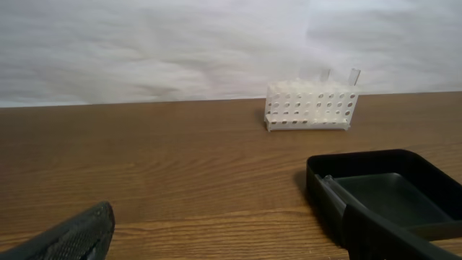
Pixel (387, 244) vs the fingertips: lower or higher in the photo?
In the photo, pixel (387, 244) appears lower than the fingertips.

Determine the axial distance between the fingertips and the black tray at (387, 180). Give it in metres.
That'd be 0.237 metres.

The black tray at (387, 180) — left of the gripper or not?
nope

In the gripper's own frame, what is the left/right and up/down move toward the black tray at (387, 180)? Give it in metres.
It's 0.239 metres right and 0.160 metres down.

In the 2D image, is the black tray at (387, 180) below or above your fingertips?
The black tray at (387, 180) appears above the fingertips in the 2D image.

